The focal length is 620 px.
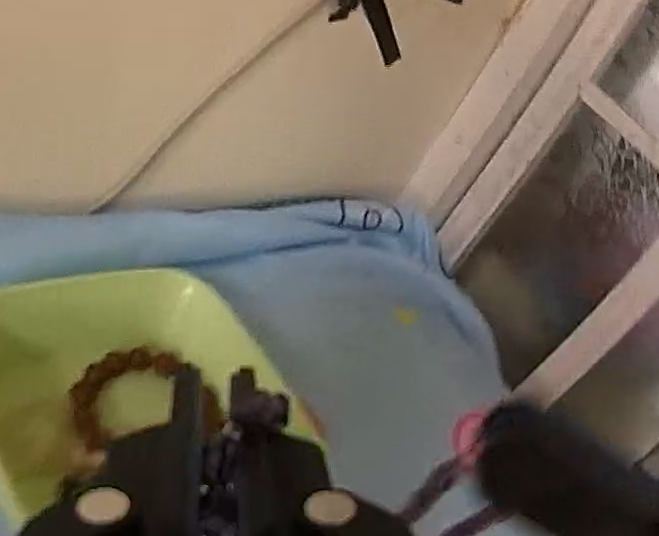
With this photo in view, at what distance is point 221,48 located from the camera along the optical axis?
39.7 cm

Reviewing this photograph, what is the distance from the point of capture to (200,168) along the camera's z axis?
0.472 metres

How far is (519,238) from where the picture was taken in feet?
2.363

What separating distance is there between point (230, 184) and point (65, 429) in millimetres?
260

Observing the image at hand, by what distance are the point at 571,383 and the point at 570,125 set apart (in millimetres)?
281

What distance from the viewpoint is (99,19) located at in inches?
12.53

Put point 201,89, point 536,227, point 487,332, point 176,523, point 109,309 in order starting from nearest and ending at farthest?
1. point 176,523
2. point 109,309
3. point 201,89
4. point 487,332
5. point 536,227

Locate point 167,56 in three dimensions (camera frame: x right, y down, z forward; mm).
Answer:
(-101, -138, 373)

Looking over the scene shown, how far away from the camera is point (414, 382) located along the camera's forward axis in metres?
0.515

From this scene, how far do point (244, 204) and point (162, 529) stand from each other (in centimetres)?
48.8

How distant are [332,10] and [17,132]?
24.6 cm

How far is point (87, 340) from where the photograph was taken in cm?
36.1

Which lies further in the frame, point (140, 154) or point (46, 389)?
point (140, 154)

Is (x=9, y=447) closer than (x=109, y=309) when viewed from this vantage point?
Yes

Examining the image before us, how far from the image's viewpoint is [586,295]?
2.178ft

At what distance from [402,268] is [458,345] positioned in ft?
0.310

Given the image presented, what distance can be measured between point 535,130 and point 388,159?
17.9cm

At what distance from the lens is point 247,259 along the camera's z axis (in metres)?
0.515

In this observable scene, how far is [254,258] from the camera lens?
520 millimetres

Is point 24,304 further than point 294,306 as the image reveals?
No

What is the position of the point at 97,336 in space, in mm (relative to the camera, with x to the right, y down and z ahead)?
(-144, 44, 365)

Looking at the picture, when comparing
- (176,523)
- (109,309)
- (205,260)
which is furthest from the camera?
(205,260)

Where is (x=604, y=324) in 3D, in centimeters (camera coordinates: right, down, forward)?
(29.1, 6.0, 59.8)
